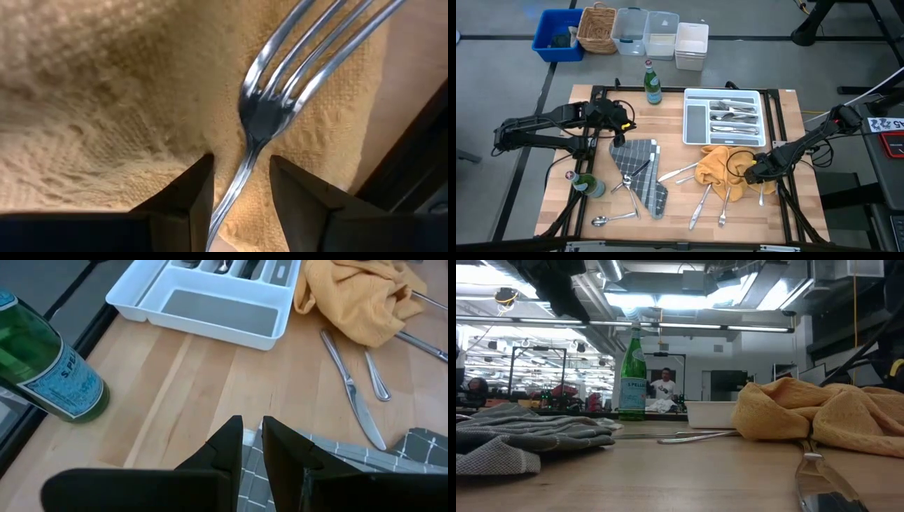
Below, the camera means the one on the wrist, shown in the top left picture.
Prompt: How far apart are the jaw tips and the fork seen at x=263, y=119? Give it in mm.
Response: ~28 mm

